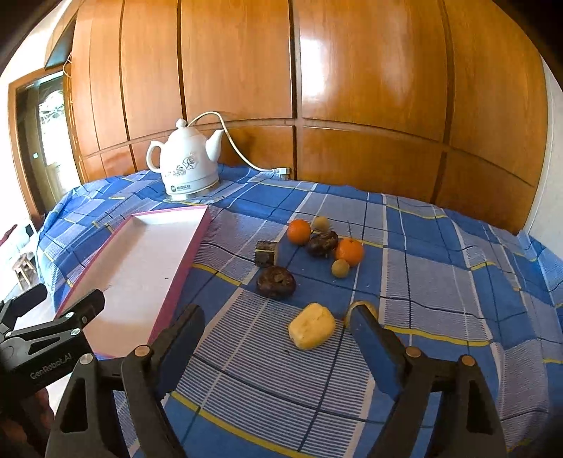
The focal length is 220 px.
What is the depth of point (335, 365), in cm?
17.9
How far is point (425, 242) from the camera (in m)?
0.327
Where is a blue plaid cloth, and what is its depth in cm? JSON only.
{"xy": [440, 254], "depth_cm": 30.2}
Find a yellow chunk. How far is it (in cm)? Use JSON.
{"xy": [311, 330], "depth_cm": 18.9}
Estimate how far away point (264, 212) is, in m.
0.411
